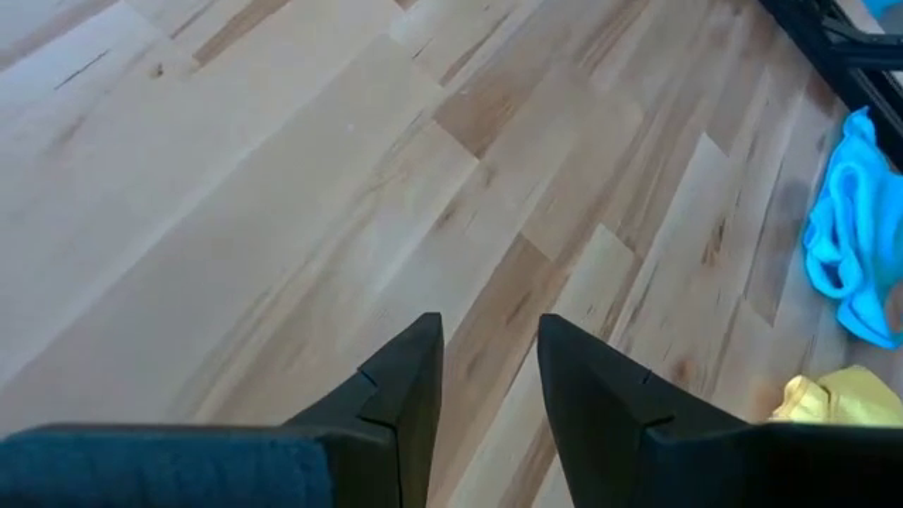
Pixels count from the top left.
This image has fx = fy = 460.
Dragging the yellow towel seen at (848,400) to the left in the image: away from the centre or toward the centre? toward the centre
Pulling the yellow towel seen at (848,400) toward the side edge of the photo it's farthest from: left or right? left
